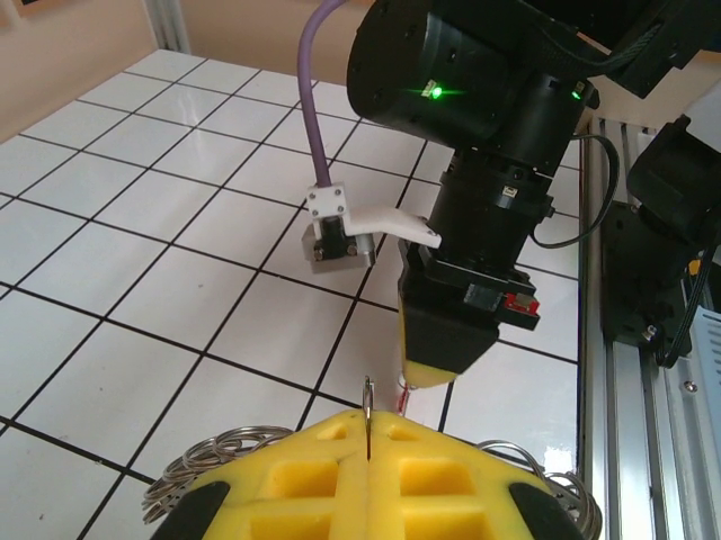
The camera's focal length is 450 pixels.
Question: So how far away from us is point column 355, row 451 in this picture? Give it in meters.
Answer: 0.073 m.

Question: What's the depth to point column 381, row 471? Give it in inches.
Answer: 2.6 in.

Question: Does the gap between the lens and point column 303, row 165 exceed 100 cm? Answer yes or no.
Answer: No.

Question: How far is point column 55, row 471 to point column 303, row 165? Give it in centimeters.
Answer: 39.0 cm.

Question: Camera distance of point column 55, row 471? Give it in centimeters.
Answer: 30.3 cm.

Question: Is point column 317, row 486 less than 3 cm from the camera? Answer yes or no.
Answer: No.

